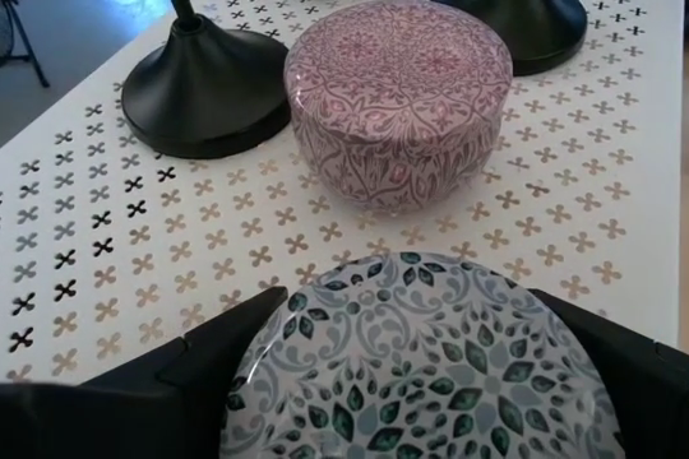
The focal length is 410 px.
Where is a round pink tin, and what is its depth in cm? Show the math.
Position in the image: (397, 94)
Edge pixels: (291, 105), (503, 105)
Size in the image = 503 − 291 = 212 px
Real size ≈ 5.4 cm
Distance from the camera = focal length × real size / size in the image = 410 × 5.4 / 212 = 10.4 cm
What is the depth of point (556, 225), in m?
0.129
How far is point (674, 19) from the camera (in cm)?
18.8
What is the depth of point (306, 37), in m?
0.118
